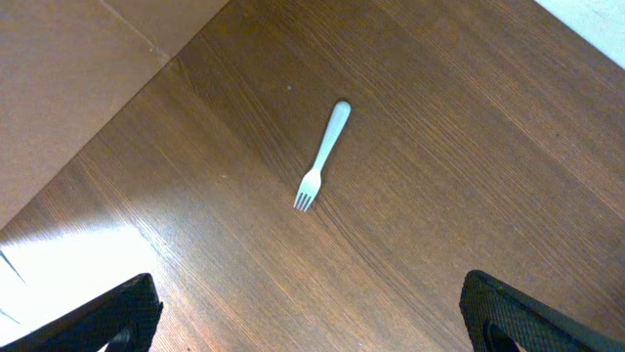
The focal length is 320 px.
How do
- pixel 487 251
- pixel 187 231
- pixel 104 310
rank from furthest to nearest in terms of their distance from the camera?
pixel 187 231 → pixel 487 251 → pixel 104 310

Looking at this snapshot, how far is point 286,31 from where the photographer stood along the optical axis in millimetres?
468

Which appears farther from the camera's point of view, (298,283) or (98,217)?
(98,217)

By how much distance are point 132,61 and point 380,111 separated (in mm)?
351

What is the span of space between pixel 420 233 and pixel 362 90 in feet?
0.69

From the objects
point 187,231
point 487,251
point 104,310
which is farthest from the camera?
point 187,231

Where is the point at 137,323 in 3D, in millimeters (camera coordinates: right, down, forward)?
(-47, 39, 84)

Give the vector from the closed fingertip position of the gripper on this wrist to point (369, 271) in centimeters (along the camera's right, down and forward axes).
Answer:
(7.5, 9.2, 32.5)

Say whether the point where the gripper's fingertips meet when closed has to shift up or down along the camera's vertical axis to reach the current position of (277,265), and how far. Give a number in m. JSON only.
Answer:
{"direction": "down", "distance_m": 0.087}

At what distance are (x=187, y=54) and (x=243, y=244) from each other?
30.0 centimetres

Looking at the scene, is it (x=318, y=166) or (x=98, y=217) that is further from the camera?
(x=98, y=217)

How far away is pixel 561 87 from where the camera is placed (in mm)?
420

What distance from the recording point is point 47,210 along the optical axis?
47.9 cm

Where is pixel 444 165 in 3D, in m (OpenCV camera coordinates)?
(0.176, -0.015, 0.425)

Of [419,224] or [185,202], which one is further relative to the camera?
[185,202]

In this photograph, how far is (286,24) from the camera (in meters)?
0.47

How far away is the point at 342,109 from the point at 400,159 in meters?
0.11

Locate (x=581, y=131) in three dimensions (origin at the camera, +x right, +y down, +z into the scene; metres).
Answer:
(0.352, -0.059, 0.412)

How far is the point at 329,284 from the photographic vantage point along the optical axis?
42.4cm

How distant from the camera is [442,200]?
0.42 metres

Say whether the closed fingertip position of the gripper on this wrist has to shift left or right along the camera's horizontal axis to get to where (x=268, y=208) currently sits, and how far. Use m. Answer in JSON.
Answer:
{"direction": "left", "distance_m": 0.062}

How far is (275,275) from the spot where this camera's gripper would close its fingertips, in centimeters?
35.5

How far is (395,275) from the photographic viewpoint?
0.42m

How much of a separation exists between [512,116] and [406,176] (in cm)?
16.2

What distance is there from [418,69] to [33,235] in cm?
62.2

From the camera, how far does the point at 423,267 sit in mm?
414

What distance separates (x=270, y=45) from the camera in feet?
1.54
